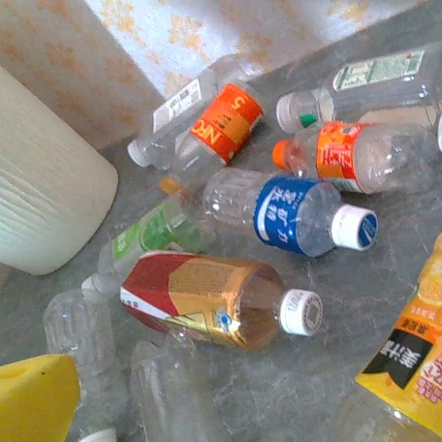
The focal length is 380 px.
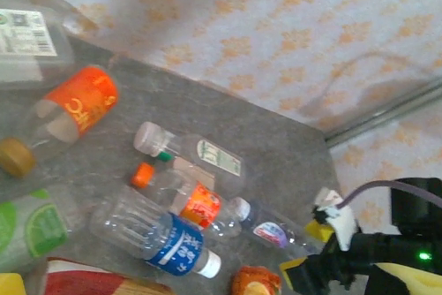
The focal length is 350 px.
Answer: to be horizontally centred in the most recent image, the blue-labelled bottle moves right.
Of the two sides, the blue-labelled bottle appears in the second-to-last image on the right.
